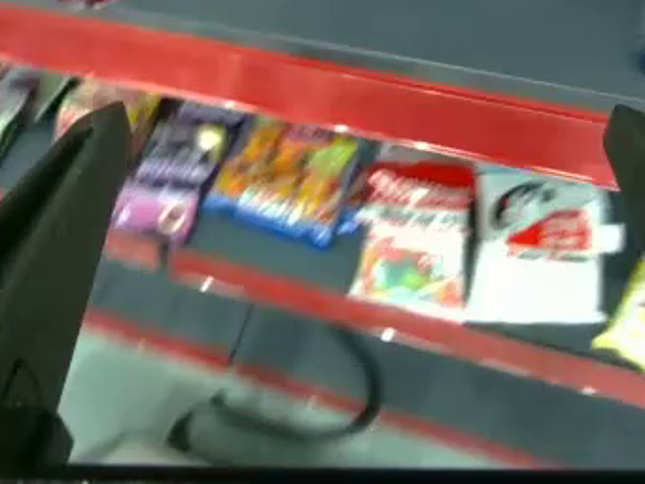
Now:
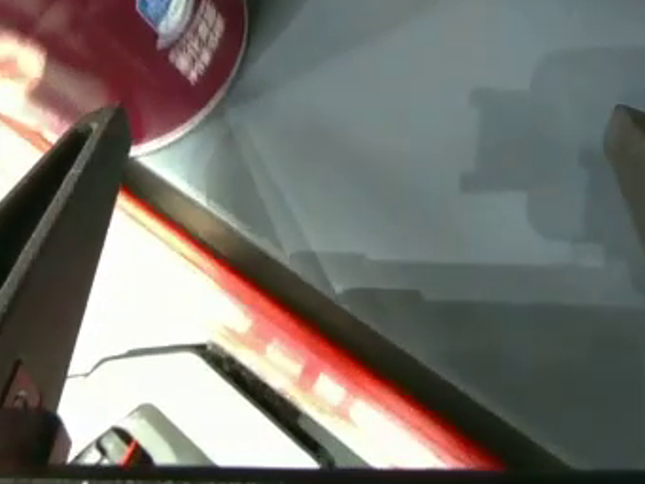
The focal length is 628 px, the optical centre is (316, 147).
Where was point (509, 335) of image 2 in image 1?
[254, 14]
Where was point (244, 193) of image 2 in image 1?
[150, 6]
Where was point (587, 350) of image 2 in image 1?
[281, 11]
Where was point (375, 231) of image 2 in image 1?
[202, 2]
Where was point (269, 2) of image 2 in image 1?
out of view
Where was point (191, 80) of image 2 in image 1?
out of view
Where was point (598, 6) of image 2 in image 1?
out of view
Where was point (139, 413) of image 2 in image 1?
out of view
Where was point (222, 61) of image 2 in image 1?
out of view
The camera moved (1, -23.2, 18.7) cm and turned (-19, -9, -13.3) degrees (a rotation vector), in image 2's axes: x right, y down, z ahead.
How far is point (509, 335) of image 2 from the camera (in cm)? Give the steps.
In image 1: (254, 14)
Lens distortion: small
Corrected for the turn = (254, 14) rotated by (19, 9, 13.3) degrees = (415, -229)
Parallax in y = -229 - 335 = -564 px
Pixels from centre = -229 - 147 = -376 px
Depth = (focal length * move down - pixels from centre * move ahead) / parallax = (628 * (-23.2) - (-376) * 18.7) / (-564) = (-14569.6 - (-7031.2)) / (-564) = -7538.4 / (-564) = 13.4 cm
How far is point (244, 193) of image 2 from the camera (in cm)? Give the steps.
In image 1: (150, 6)
Lens distortion: small
Corrected for the turn = (150, 6) rotated by (19, 9, 13.3) degrees = (302, -260)
Parallax in y = -260 - 193 = -453 px
Pixels from centre = -260 - 147 = -407 px
Depth = (focal length * move down - pixels from centre * move ahead) / parallax = (628 * (-23.2) - (-407) * 18.7) / (-453) = (-14569.6 - (-7610.9)) / (-453) = -6958.7 / (-453) = 15.4 cm
